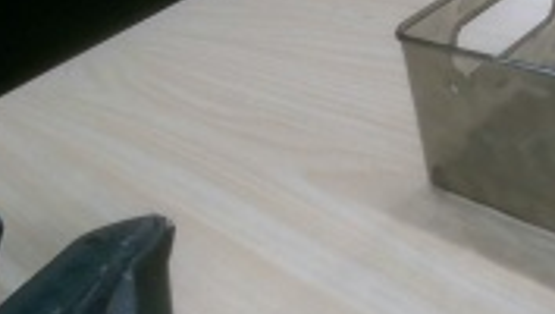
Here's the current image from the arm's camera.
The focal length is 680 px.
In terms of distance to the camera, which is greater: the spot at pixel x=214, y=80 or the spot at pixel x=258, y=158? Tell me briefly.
The spot at pixel x=214, y=80 lies farther out.
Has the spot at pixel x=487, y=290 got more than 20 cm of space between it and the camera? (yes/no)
Yes
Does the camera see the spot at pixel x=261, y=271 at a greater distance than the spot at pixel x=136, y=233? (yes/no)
Yes
